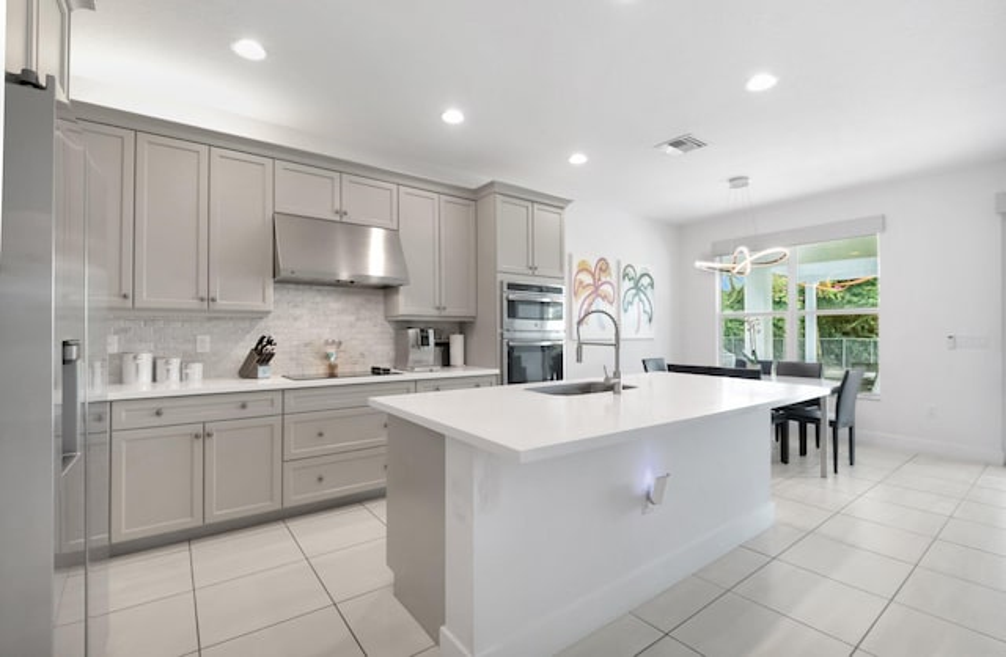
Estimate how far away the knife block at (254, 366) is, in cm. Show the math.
Opposite edges: (237, 371), (270, 371)
Real span ≈ 22.1 cm
Span in pixels = 270 − 237 = 33 px
Focal length ≈ 470 px
Depth = focal length × real span ÷ span in pixels = 470 × 22.1 ÷ 33 = 314.8 cm
